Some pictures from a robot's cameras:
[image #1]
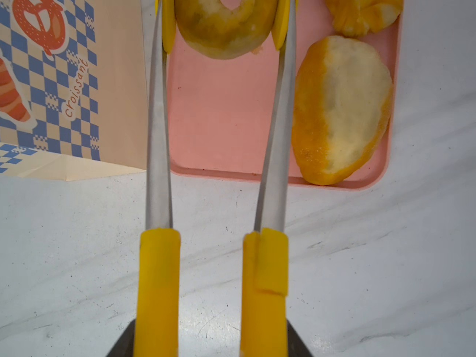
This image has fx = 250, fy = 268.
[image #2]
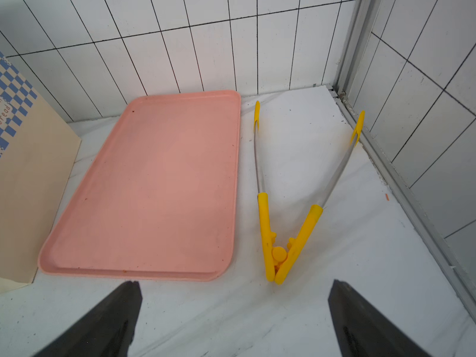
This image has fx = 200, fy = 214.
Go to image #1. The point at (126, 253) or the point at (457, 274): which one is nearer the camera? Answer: The point at (457, 274).
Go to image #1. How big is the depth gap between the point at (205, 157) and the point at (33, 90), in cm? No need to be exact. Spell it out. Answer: Fourteen centimetres.
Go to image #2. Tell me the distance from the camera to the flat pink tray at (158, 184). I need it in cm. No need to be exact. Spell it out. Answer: Thirty-three centimetres.
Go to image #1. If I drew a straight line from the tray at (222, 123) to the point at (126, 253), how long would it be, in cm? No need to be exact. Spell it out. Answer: Twenty-two centimetres.
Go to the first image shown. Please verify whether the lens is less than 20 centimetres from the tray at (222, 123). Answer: No.
